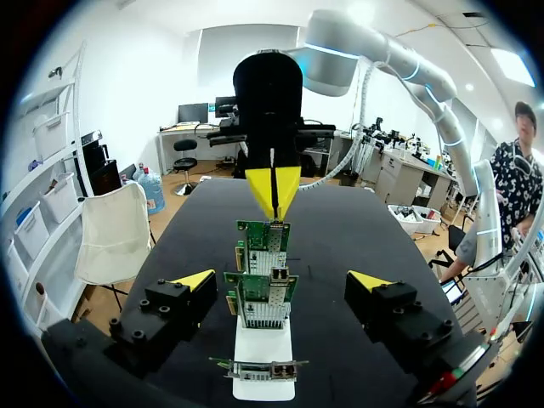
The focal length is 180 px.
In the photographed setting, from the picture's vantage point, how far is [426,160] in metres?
1.935

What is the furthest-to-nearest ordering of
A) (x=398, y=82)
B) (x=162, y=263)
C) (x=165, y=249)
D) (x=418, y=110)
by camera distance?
(x=418, y=110) > (x=398, y=82) > (x=165, y=249) > (x=162, y=263)

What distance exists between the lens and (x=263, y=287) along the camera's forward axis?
151mm

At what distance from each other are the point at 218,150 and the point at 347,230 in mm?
2915

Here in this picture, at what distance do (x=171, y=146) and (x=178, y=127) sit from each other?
14.31 inches

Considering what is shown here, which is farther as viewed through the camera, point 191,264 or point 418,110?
point 418,110

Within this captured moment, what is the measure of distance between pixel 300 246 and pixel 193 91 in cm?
329.0

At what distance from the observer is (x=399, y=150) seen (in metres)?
1.780

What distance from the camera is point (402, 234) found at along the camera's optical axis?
1.480 feet

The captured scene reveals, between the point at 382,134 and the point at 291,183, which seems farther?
the point at 382,134

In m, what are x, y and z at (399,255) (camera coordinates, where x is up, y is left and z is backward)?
(-0.122, -0.305, -0.376)

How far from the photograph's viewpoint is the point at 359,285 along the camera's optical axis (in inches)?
3.33

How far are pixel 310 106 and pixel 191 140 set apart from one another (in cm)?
187.6

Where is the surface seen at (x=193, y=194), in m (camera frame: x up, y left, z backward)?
(0.046, 0.288, -0.543)

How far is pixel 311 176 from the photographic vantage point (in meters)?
2.731

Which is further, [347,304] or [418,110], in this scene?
[418,110]

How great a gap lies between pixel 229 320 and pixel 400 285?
25.4 centimetres

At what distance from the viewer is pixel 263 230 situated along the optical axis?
21.5 cm

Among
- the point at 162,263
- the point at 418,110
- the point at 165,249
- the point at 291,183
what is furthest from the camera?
the point at 418,110

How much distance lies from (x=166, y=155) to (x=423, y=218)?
383.8 cm

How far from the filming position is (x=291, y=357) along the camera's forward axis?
186mm

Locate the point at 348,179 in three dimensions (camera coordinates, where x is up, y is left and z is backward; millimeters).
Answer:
(388, -931, -2320)

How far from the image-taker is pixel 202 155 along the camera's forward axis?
9.509 ft
